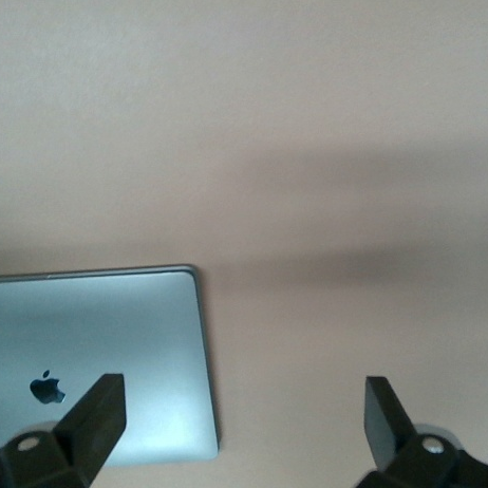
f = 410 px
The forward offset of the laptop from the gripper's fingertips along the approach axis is 19 cm.
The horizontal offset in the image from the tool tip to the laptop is 21 cm left.
